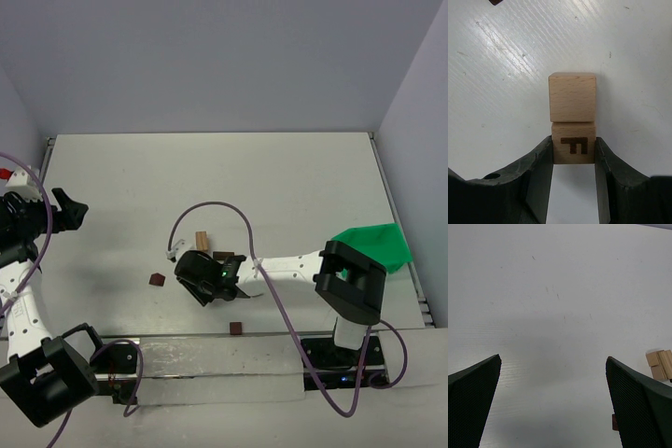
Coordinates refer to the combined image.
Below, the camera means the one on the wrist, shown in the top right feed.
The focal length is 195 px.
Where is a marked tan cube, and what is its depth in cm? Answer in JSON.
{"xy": [567, 129], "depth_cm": 13.0}
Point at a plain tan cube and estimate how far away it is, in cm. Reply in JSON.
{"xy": [572, 96], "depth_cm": 12.2}
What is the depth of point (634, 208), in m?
0.05
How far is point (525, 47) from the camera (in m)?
0.14
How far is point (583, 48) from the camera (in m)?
0.14
